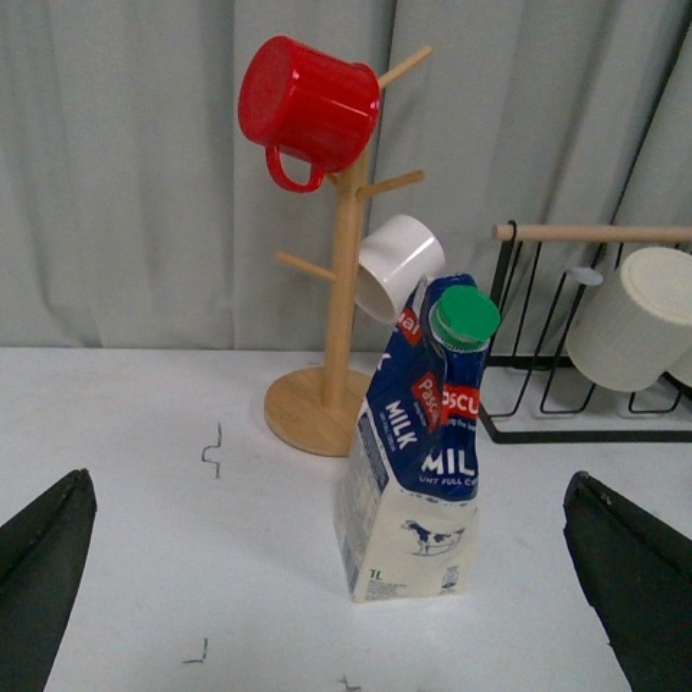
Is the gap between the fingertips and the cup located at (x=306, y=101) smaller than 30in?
Yep

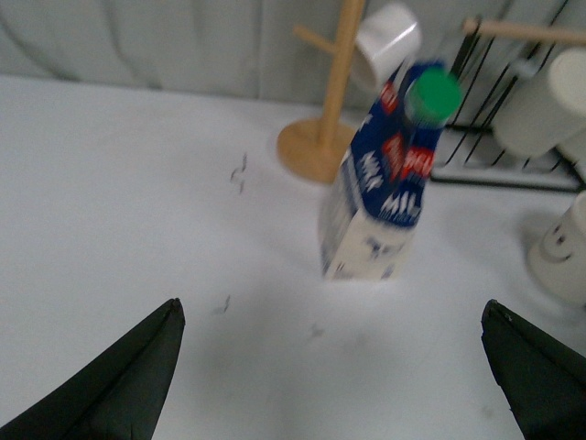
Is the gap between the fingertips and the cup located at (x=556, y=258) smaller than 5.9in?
Nope

